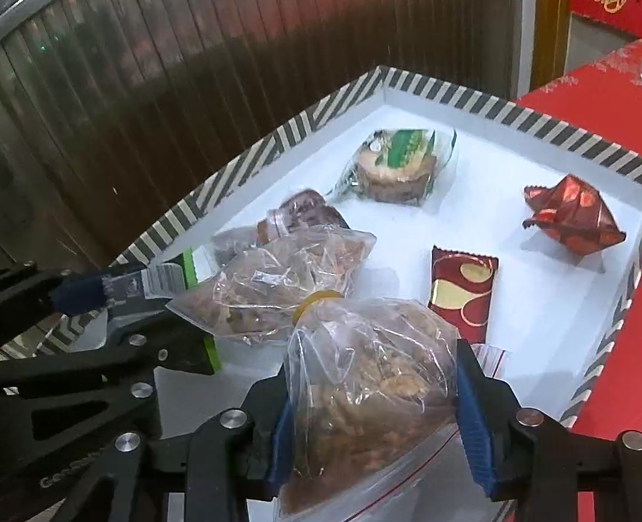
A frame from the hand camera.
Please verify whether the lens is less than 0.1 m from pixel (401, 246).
No.
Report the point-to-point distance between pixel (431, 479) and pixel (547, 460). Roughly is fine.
The distance is about 0.08 m.
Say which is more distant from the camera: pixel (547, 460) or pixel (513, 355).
Pixel (513, 355) is farther.
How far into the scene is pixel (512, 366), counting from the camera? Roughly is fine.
About 0.14 m from the camera.
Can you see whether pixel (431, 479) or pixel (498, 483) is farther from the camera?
Pixel (431, 479), it's more distant.
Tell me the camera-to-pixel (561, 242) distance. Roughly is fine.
The depth is 0.15 m.
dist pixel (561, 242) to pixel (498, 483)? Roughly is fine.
My estimate is 0.14 m.
